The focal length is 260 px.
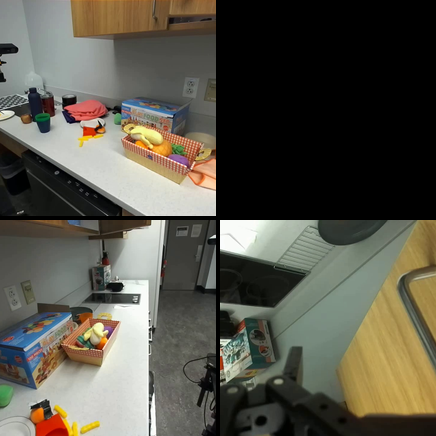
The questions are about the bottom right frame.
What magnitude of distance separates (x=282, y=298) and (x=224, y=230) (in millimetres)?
502

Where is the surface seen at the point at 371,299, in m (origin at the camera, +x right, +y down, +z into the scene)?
(0.160, -0.107, 0.975)

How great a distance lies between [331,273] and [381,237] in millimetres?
261

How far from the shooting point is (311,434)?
10.0 centimetres

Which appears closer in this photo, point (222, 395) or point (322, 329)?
point (222, 395)

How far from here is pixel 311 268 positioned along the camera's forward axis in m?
1.096

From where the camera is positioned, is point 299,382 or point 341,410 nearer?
point 341,410

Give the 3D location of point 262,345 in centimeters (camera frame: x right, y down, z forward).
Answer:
(-32.4, 8.6, 128.9)

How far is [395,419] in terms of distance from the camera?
0.094 meters

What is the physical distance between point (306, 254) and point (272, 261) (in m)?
0.134

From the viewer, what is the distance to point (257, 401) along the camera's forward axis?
0.111 m

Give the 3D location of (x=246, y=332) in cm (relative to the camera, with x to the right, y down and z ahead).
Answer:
(-39.6, 1.9, 126.4)

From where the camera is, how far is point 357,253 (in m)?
1.008

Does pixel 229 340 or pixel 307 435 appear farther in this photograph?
pixel 229 340

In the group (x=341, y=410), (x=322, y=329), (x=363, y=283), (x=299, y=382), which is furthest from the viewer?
(x=322, y=329)

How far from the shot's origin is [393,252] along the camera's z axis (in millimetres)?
908

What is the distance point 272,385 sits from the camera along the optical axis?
0.112 metres

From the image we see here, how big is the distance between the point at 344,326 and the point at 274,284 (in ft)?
1.161

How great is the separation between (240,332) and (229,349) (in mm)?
135

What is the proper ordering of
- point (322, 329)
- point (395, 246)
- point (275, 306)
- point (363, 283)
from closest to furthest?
1. point (395, 246)
2. point (363, 283)
3. point (322, 329)
4. point (275, 306)

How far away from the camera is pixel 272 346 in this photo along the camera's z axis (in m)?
1.331

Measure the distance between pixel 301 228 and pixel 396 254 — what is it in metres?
0.332

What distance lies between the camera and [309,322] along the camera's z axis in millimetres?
1197
